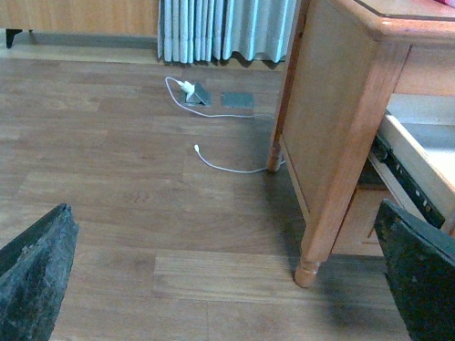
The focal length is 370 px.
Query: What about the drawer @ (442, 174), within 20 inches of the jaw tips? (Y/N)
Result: Y
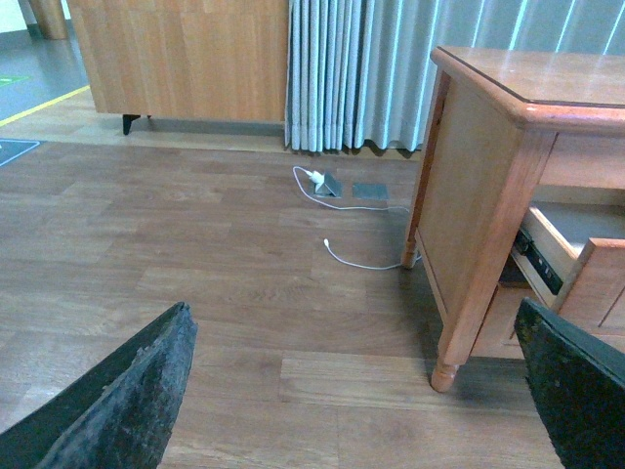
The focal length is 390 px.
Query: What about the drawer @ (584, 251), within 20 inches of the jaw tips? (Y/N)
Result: Y
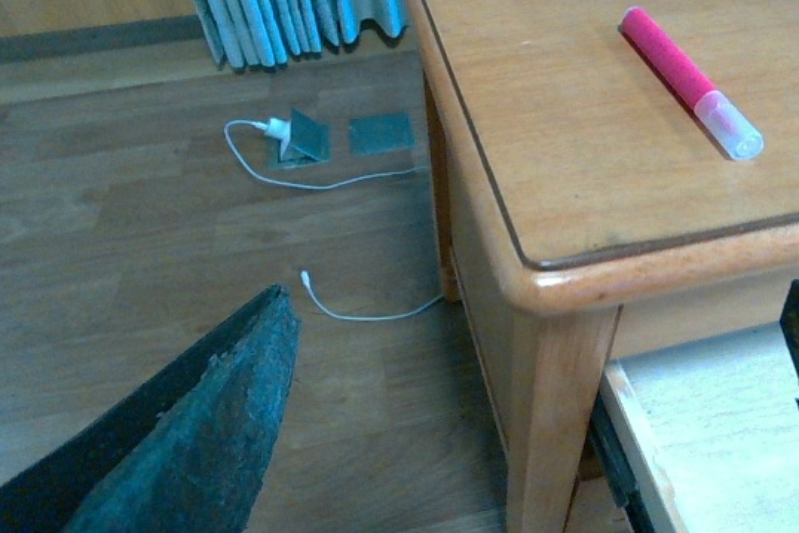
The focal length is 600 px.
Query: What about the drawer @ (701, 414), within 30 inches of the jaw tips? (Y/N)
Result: Y
